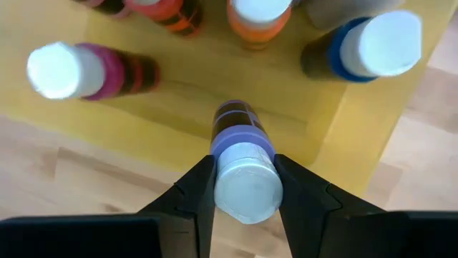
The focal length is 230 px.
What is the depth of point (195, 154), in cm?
22.1
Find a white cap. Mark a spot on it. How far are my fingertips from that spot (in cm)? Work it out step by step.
Where the fingertips would meet: pixel (250, 166), depth: about 10.9 cm
White cap: pixel (66, 71), depth: about 11.2 cm
Ahead = object depth - fingertip depth = 11.2 - 10.9 = 0.3 cm
Right of the fingertips: about -8.9 cm
Down from the fingertips: about -4.5 cm
Straight-line distance = sqrt(ahead^2 + right^2 + down^2) = sqrt(0.3^2 + (-8.9)^2 + (-4.5)^2) = 10.0 cm
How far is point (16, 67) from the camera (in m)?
0.220
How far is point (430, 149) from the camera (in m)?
0.199
